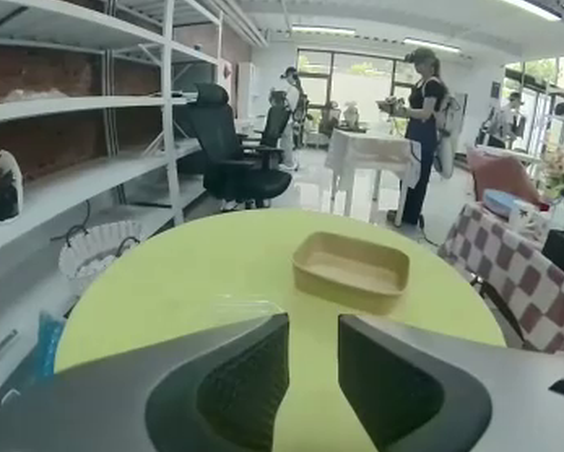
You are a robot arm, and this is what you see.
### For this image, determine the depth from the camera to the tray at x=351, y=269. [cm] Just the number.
39.4

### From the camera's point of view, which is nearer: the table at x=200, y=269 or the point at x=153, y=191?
table at x=200, y=269

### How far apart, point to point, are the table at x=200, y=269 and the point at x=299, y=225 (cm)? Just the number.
23.5

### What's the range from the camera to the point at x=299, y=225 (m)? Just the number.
0.544

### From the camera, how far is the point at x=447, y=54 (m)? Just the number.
3.892

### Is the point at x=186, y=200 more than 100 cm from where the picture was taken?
yes

